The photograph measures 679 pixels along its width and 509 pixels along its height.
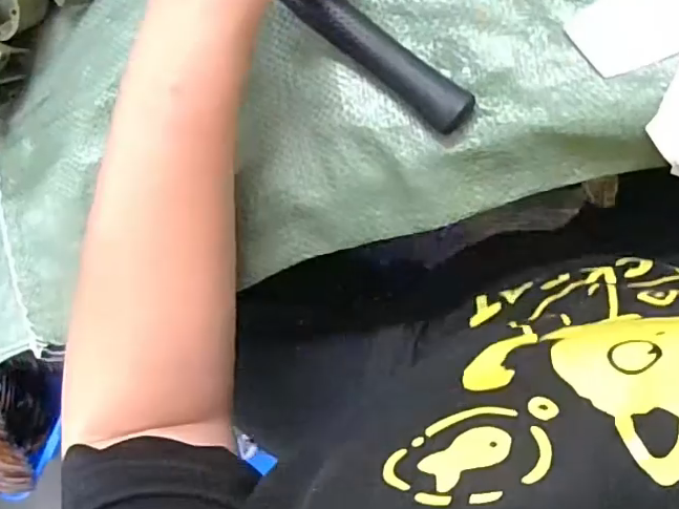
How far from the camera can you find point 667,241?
1.609 feet

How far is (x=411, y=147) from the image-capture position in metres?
0.341

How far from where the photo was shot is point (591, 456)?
201 millimetres

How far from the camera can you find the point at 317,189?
1.191 ft

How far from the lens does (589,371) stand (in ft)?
0.770
